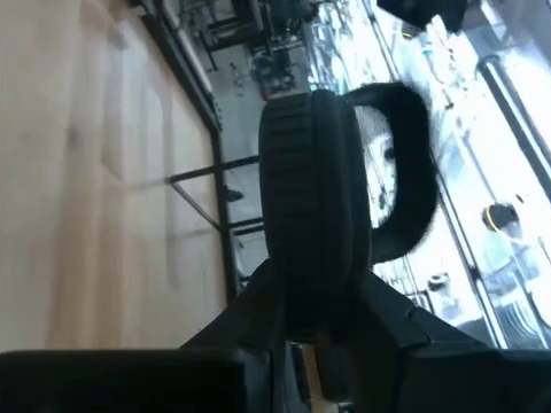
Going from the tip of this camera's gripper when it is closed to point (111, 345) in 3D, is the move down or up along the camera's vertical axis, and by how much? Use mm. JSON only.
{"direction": "down", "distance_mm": 93}

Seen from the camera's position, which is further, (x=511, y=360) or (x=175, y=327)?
(x=175, y=327)

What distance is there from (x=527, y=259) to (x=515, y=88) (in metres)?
1.614

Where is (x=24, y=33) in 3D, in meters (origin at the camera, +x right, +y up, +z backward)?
(-0.192, 0.132, -0.286)

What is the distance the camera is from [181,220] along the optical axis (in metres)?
0.519

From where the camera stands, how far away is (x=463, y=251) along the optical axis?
388.9 cm

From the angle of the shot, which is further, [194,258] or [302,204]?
[194,258]

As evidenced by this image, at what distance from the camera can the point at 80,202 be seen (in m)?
0.306

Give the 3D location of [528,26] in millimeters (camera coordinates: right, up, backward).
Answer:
(2173, 1542, -3177)

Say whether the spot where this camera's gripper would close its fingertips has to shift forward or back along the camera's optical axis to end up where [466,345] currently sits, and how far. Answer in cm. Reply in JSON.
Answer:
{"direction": "back", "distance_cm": 4.9}

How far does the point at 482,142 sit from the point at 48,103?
4054 mm

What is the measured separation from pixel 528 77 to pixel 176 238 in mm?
3831

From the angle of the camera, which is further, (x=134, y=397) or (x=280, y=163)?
(x=280, y=163)

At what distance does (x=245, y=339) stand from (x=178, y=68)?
651 millimetres

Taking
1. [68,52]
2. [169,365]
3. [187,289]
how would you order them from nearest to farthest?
[169,365] → [68,52] → [187,289]

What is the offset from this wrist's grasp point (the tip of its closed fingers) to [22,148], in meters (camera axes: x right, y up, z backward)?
(-0.185, 0.059, -0.147)

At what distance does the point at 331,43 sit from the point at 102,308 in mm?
3492

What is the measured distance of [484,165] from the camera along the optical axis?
3.664m

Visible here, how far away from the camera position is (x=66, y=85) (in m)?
0.324

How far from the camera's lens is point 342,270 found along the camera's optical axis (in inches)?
3.65

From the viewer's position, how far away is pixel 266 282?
87 millimetres

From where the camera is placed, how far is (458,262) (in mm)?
3901

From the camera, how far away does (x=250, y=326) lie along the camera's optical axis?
66 millimetres

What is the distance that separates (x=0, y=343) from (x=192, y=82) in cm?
56.5

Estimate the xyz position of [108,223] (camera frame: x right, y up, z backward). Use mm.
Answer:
(-151, -15, -339)

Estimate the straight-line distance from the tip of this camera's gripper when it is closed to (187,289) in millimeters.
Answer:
406

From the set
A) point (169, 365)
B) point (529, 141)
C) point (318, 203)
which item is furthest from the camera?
point (529, 141)
